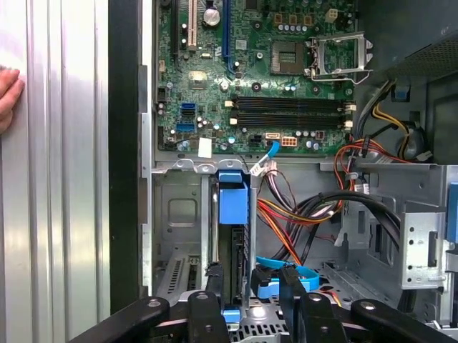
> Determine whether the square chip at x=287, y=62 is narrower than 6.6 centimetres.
yes
